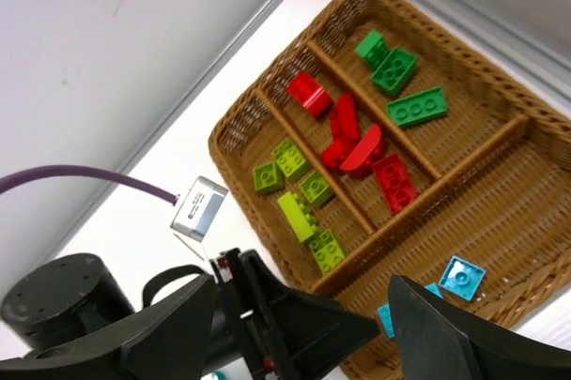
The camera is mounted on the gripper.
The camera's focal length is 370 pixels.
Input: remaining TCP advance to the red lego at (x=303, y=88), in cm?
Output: 35.5 cm.
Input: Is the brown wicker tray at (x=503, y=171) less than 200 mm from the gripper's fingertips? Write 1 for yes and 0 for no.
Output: 0
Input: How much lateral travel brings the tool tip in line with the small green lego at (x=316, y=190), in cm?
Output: Right 1.5 cm.
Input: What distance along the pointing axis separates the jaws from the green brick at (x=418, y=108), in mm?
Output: 295 mm.
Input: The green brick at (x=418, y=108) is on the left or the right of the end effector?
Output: Right.
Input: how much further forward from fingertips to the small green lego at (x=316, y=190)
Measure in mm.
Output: 243 mm.
